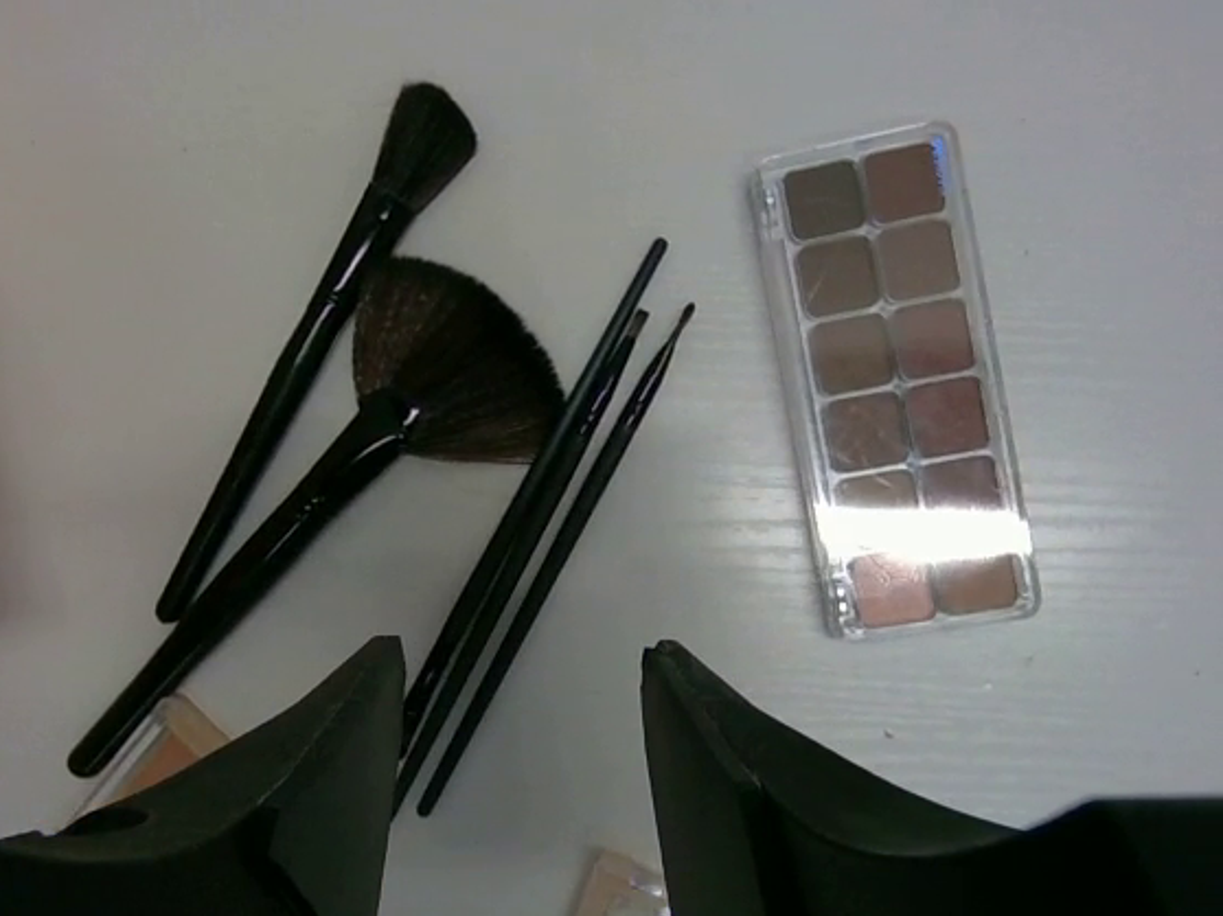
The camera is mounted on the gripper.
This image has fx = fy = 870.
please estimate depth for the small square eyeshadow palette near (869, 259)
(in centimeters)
The distance between the lens and the small square eyeshadow palette near (869, 259) is 23.0cm.

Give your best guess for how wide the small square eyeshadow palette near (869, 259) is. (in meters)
The small square eyeshadow palette near (869, 259) has a width of 0.054m.

